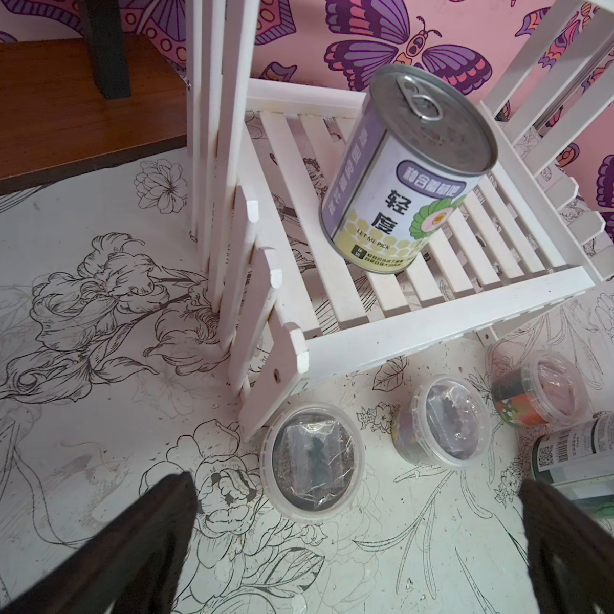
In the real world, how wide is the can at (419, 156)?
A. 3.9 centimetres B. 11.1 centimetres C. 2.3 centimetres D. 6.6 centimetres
D.

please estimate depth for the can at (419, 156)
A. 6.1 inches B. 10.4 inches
A.

